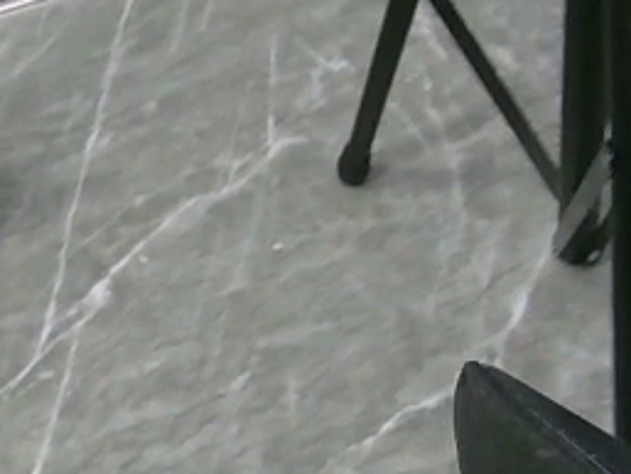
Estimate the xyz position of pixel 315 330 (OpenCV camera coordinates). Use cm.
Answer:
(-0.1, 4.7, 49.2)

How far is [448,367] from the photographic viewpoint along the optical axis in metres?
0.468

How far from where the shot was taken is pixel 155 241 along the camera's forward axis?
21.46 inches

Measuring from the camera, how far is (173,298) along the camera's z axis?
519 mm

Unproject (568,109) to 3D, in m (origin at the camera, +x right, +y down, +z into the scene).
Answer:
(0.101, -0.051, 0.405)

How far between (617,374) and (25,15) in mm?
506

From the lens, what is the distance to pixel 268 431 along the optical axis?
1.512ft

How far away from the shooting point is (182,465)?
0.457 m

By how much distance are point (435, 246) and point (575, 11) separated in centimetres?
17.4

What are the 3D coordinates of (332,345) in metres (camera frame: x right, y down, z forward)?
(0.008, 0.054, 0.485)

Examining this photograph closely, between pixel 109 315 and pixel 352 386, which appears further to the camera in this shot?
pixel 109 315

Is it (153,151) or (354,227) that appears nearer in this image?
(354,227)

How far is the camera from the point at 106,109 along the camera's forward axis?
0.620m

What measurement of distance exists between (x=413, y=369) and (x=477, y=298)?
50 millimetres

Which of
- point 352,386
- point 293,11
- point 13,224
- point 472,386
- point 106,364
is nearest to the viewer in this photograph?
point 472,386

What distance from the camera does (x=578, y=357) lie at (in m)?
0.460

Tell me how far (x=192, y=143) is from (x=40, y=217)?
0.335 ft

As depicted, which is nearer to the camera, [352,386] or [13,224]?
[352,386]

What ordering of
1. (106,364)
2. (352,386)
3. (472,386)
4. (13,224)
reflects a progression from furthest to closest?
1. (13,224)
2. (106,364)
3. (352,386)
4. (472,386)

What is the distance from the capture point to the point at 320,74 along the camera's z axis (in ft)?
1.986

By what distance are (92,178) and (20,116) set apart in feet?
0.285

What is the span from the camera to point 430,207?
52.8cm

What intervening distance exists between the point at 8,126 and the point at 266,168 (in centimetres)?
18.7
